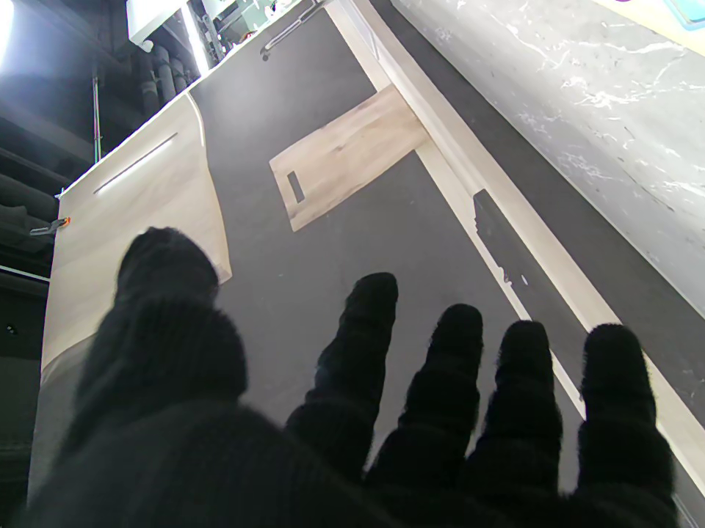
- Give the depth of the spot at pixel (462, 83) relative to the camera. Measure in m.
- 0.611 m
- Find out if the spot at pixel (258, 374) is farther than 0.5 m from the camera
- yes
- closer one? the spot at pixel (685, 330) / the spot at pixel (303, 293)
- the spot at pixel (685, 330)
- The spot at pixel (280, 398) or the spot at pixel (692, 402), which one's closer?
- the spot at pixel (692, 402)
